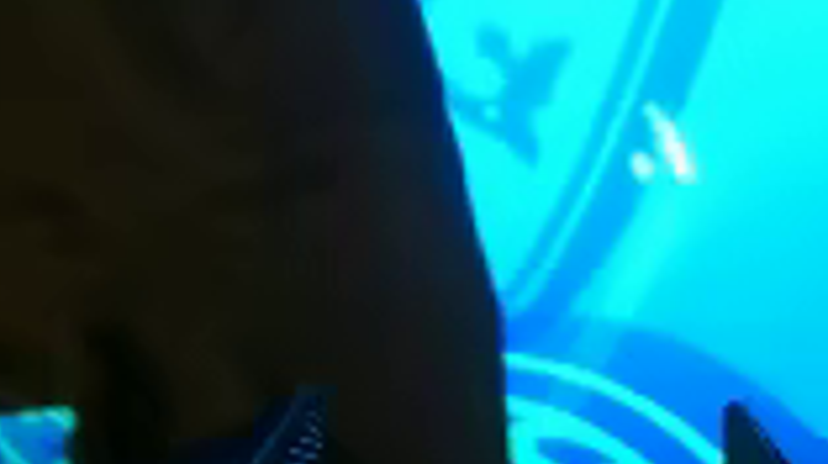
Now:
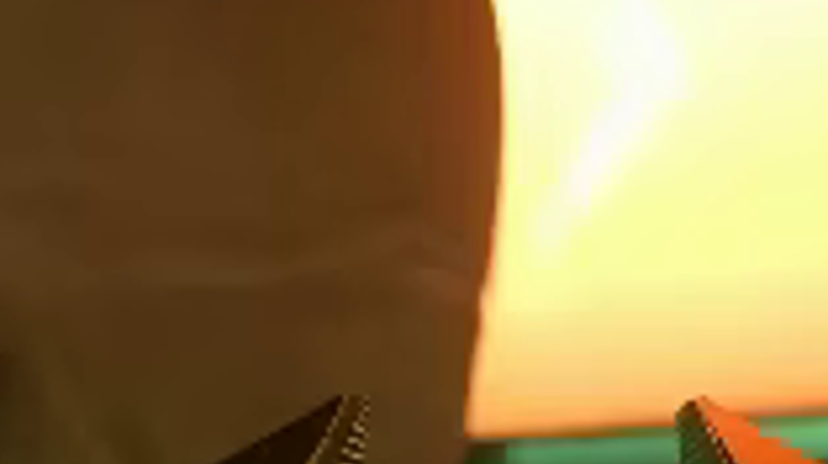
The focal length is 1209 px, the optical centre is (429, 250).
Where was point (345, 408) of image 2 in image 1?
on the gripper
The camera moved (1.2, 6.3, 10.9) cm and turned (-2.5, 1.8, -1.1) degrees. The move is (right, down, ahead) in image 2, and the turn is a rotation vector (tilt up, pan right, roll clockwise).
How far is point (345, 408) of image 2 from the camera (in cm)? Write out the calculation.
Same point in image 1: it moves with the camera, so can't triangulate
Depth: about 16.1 cm
